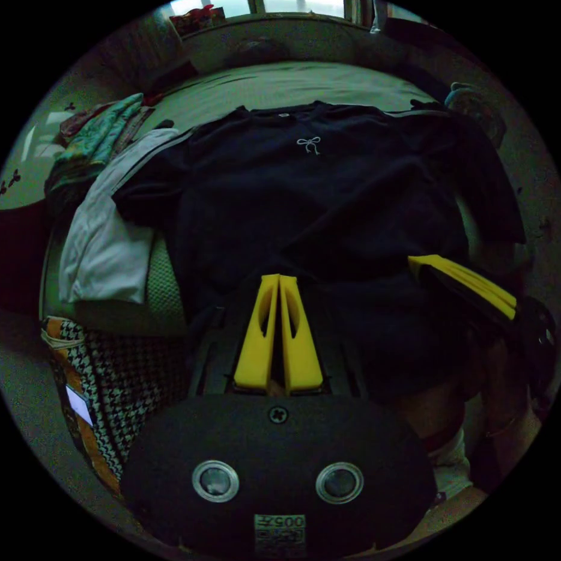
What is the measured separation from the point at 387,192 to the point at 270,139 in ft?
0.892

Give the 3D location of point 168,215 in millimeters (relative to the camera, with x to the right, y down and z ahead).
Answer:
(-228, -135, 285)

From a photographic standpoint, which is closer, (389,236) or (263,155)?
(389,236)

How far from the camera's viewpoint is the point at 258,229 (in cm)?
26.9

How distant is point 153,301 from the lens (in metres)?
0.279

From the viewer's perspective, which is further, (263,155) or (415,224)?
(263,155)

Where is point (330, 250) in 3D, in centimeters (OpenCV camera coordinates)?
(7.9, -4.8, 25.8)

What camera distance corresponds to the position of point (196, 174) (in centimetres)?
29.2

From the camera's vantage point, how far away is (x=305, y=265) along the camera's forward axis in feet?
0.865

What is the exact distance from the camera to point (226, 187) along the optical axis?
0.934 ft

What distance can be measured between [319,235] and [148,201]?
0.335 metres

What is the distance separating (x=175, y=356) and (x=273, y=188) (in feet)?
2.653

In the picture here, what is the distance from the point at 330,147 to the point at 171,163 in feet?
1.176

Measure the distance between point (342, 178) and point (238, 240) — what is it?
22.8cm

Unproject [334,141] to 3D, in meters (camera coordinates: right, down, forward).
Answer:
(0.121, -0.314, 0.292)

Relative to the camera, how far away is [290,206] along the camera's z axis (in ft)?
0.891

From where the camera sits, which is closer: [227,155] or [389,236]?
[389,236]

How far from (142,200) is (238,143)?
240 millimetres

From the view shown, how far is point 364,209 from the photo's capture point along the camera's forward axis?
0.854 feet

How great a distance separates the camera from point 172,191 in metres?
0.276

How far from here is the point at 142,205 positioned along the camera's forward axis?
0.250 metres
